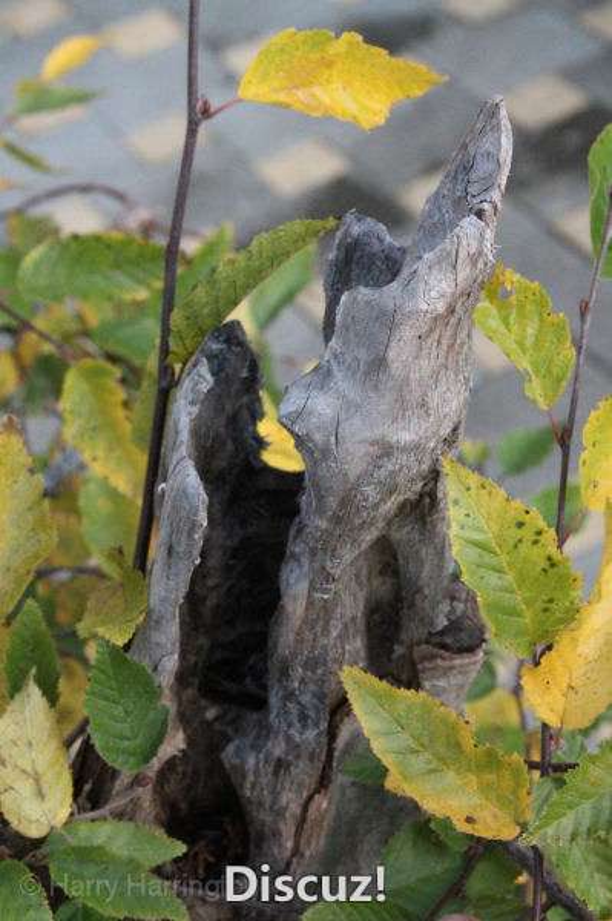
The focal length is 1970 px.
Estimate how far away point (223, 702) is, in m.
0.80
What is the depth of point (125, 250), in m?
0.87
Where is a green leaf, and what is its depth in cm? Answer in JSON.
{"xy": [510, 562], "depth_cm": 66.8}
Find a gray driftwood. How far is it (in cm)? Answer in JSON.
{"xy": [318, 548], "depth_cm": 70.5}
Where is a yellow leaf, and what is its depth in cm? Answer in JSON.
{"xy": [333, 77], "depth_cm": 70.5}
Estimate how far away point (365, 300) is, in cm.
64.9
